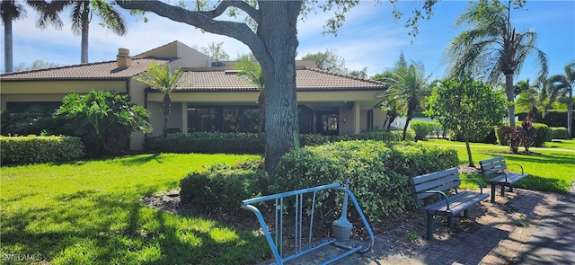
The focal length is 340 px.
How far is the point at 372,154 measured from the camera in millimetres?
5969

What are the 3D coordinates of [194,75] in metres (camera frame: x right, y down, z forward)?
(-6.14, -3.80, 22.67)

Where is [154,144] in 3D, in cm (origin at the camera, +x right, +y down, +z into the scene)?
(-647, 57, 1675)

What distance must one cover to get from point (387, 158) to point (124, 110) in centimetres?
1230

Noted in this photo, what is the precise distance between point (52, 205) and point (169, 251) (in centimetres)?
358

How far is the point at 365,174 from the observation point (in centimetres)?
535

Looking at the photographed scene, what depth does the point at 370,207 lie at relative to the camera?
5164 mm

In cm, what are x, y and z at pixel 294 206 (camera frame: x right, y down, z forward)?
(11, 119, 555)

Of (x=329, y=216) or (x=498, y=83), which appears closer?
(x=329, y=216)

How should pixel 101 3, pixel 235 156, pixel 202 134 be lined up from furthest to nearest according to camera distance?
pixel 202 134, pixel 235 156, pixel 101 3

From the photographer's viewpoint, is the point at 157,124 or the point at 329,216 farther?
the point at 157,124

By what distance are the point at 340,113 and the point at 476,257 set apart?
1967 centimetres

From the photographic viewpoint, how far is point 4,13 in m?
27.4

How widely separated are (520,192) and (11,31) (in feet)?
119

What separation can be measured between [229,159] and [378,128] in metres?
17.9

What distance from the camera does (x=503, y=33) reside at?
17.6 m

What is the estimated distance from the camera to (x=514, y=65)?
57.8 ft

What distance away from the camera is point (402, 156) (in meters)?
6.16

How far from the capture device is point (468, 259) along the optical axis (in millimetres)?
4230

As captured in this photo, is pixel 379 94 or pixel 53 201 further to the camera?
pixel 379 94

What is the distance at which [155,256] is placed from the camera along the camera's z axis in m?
3.92

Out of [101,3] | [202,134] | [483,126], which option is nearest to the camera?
[101,3]

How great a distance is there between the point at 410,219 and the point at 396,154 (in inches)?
44.6
